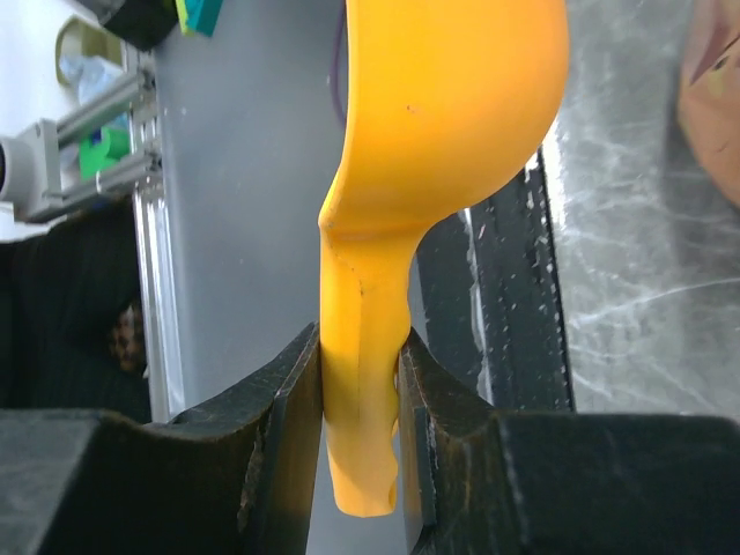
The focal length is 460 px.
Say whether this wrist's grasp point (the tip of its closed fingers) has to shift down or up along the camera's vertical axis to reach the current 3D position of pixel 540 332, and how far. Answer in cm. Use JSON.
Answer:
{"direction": "down", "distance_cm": 2.8}

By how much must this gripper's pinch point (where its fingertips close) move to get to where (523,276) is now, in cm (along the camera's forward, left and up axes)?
(22.0, -12.3, 1.7)

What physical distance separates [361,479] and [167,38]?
691 mm

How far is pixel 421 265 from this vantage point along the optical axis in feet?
1.363

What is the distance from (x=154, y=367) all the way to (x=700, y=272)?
0.669 meters

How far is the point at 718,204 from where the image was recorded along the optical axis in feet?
0.984

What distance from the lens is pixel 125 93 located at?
65.1 cm

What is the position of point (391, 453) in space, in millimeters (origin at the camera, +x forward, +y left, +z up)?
(141, -4, -56)

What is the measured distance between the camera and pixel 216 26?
0.569m

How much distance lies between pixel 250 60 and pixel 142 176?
0.239 m

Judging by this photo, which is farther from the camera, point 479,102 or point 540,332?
point 540,332

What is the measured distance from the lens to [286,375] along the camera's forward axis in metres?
0.096

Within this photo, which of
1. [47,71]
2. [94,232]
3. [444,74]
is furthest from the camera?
[47,71]

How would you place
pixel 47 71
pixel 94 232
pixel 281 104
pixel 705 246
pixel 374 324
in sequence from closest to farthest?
pixel 374 324
pixel 705 246
pixel 281 104
pixel 94 232
pixel 47 71

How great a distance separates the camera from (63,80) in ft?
6.232

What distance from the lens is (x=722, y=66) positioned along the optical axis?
0.663ft

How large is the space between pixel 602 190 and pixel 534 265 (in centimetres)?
7.5

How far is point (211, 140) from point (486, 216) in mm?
384

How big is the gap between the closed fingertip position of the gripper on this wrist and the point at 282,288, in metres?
0.380

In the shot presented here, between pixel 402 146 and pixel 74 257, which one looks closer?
pixel 402 146

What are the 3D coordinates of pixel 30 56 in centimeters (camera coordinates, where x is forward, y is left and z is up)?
(185.3, 143.4, 90.2)

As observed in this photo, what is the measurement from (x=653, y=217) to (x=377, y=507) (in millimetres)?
286

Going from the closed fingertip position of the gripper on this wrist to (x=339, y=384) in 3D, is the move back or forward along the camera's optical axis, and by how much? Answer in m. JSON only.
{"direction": "back", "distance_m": 0.025}

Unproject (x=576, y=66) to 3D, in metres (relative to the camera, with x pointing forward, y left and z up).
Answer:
(0.348, -0.153, 0.161)

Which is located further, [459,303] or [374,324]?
[459,303]

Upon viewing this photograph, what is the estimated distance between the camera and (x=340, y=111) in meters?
0.463

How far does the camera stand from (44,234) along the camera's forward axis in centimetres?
91.3
